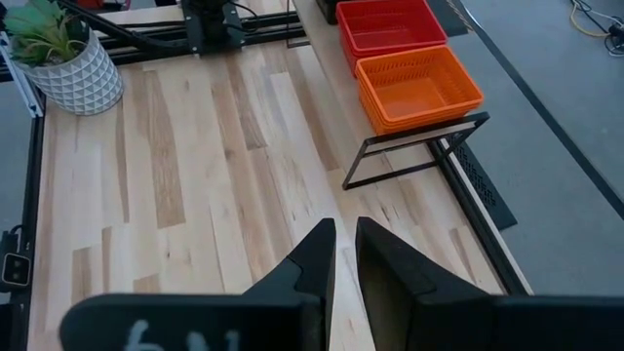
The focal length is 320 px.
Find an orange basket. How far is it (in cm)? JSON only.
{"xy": [419, 89], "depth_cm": 50.5}
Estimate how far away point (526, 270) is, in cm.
141.5
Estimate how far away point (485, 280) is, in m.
0.54
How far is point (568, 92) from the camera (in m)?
2.00
